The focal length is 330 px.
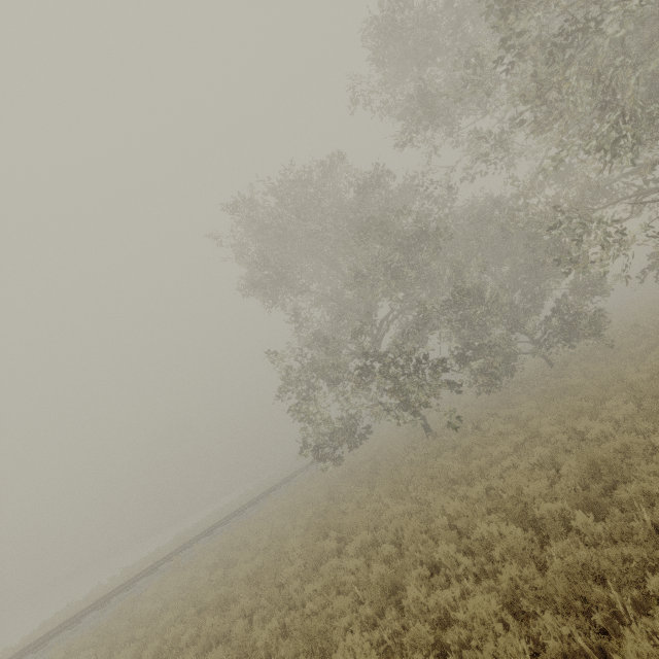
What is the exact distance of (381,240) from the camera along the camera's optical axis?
49.9 feet

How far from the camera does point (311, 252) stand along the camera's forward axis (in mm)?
20141

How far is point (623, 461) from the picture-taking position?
688 centimetres

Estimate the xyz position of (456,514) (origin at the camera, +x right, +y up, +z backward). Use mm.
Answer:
(3124, -4540, -8094)

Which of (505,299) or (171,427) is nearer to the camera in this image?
(505,299)

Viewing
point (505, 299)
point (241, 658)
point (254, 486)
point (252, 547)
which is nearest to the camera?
point (241, 658)

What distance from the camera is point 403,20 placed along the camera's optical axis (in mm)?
12539

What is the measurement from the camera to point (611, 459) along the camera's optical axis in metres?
6.86

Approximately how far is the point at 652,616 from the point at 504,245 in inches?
675

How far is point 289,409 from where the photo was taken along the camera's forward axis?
659 inches

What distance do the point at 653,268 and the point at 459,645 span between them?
54.9ft

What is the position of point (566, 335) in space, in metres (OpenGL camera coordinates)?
(11.31, -0.27, -15.70)

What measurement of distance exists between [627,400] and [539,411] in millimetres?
2836

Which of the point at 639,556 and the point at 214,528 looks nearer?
the point at 639,556

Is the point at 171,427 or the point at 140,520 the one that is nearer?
the point at 171,427

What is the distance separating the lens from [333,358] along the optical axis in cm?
1720

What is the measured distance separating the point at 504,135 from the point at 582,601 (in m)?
12.8

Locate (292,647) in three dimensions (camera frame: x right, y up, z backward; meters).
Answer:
(-0.67, -5.81, -6.03)

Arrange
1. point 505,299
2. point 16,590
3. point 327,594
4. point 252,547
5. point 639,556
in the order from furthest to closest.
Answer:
1. point 16,590
2. point 252,547
3. point 505,299
4. point 327,594
5. point 639,556

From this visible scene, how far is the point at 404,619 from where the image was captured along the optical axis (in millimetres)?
5703

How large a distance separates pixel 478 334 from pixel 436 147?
9394mm
